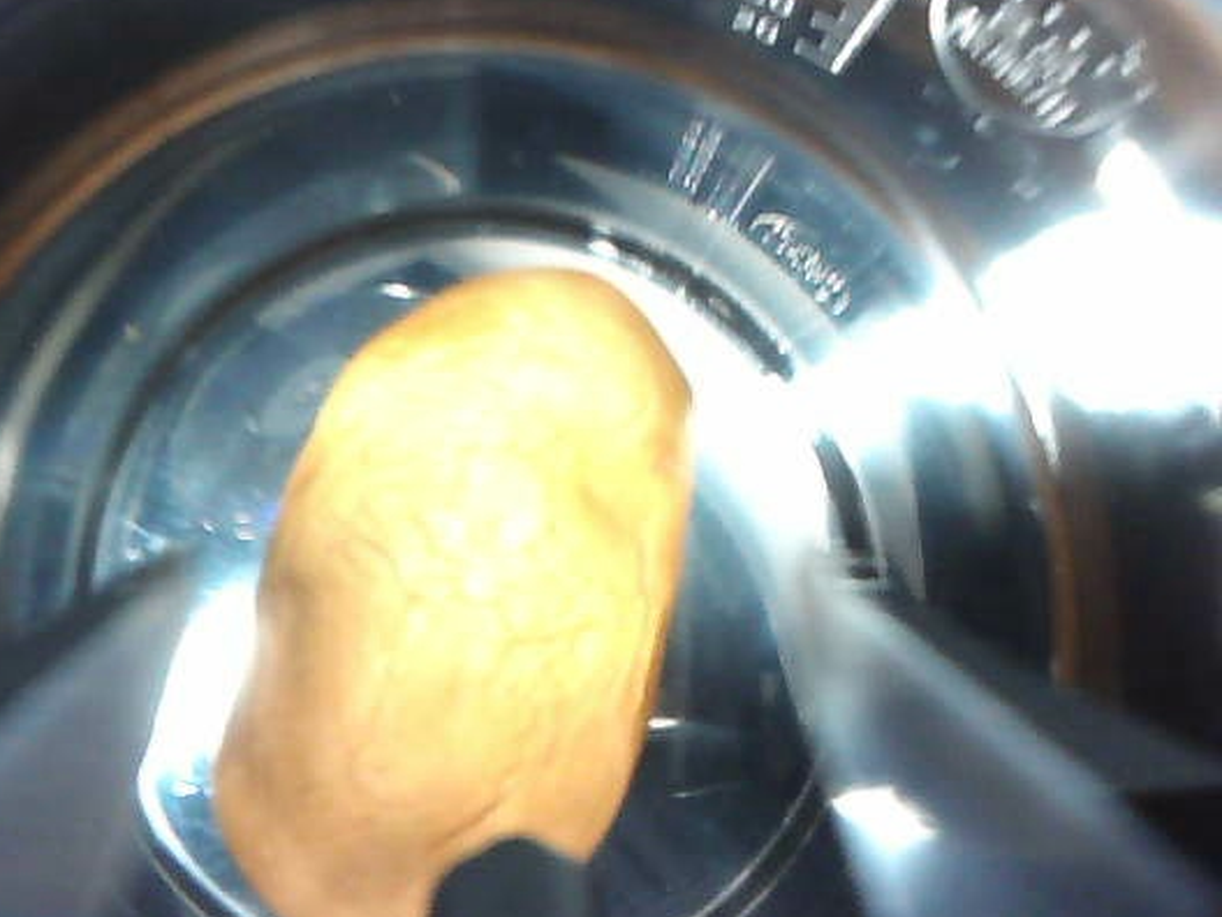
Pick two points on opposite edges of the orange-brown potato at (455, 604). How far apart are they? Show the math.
Real size ~ 4.4 cm
Opposite edges: (266, 558), (662, 655)
Apparent size = sqrt((662 - 266)**2 + (655 - 558)**2) = 408 px
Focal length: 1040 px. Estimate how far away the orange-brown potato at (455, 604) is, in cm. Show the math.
Depth = focal length * real size / apparent size = 1040 * 4.4 / 408 = 11.2 cm
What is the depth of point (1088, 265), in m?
0.14
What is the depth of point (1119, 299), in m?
0.14
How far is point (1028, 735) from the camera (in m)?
0.07
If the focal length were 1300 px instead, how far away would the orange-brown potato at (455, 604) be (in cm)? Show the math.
Depth = focal length * real size / apparent size = 1300 * 4.4 / 408 = 14.0 cm
